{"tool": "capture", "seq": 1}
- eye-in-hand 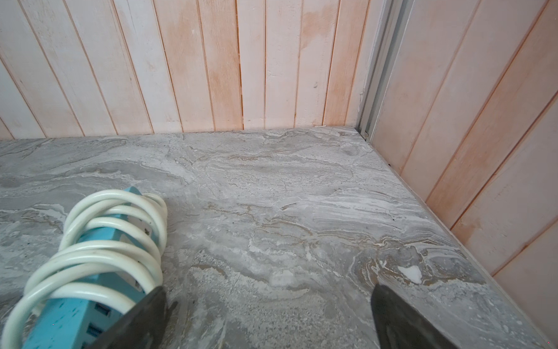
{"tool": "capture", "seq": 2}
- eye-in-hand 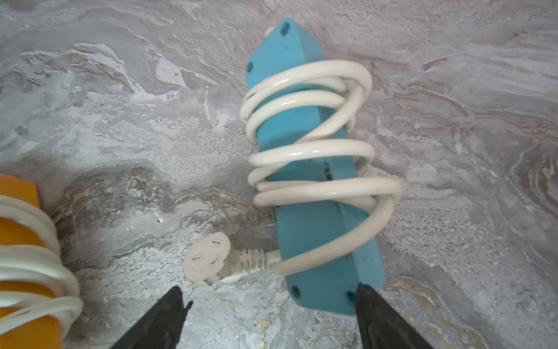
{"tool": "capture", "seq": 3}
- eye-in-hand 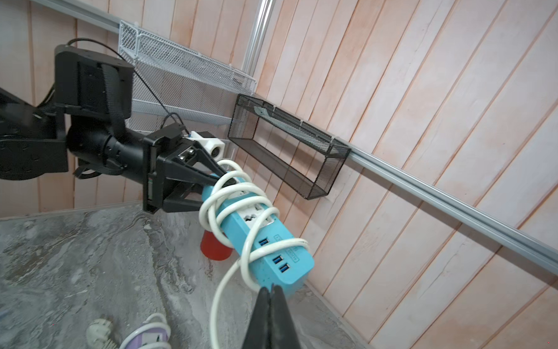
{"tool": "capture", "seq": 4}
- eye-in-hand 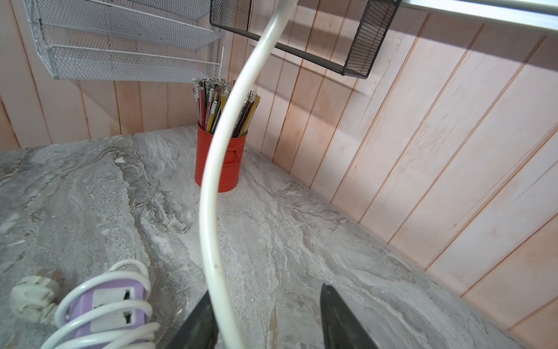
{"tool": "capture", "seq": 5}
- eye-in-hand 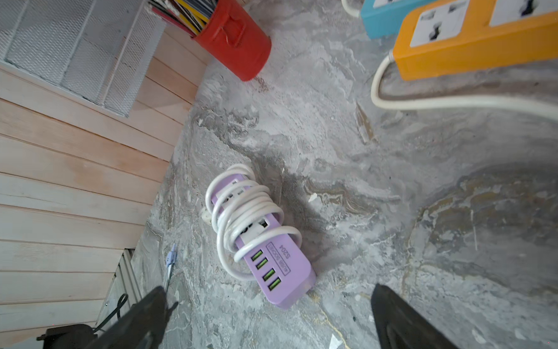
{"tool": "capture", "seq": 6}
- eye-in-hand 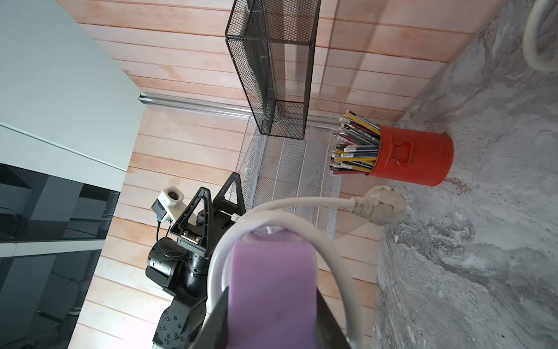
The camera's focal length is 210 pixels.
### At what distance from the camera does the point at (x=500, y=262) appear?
24.6 cm.

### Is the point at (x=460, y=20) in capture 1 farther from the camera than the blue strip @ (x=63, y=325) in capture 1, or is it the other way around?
The point at (x=460, y=20) in capture 1.

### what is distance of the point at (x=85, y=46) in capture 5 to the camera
41.2 cm.

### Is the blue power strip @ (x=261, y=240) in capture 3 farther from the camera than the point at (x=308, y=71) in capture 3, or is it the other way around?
The point at (x=308, y=71) in capture 3.

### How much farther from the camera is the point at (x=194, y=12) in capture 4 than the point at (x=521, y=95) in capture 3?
10.1 cm.

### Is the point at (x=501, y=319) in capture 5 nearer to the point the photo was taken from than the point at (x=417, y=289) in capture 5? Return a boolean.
True

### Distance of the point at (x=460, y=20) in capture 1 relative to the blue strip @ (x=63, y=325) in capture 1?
48.6 cm.

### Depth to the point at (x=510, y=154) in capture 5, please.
15.3 cm.

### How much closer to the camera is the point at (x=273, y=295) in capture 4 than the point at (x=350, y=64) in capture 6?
21.9 cm.

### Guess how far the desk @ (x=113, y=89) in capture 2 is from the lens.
19.6 cm.

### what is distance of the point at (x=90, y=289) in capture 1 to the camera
11.9 cm.

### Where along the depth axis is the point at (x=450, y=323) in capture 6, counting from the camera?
30.2 cm.

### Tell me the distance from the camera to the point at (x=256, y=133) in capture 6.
68.0 cm.

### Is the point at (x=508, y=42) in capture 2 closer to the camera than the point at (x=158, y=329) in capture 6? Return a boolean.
True

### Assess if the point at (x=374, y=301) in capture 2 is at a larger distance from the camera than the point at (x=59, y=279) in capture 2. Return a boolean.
False

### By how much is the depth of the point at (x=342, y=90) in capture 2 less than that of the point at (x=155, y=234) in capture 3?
44.1 cm.

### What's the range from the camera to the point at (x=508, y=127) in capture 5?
15.7 cm.

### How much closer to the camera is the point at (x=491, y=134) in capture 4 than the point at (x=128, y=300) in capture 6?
34.9 cm.

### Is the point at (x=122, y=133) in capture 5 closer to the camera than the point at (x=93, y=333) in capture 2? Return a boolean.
False

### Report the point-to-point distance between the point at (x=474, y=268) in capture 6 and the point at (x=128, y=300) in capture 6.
92.1 cm.

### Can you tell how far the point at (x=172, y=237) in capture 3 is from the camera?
57.7 cm.

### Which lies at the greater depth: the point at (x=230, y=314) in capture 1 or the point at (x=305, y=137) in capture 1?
The point at (x=305, y=137) in capture 1.

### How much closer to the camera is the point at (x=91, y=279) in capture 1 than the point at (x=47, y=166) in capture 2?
5.5 cm.

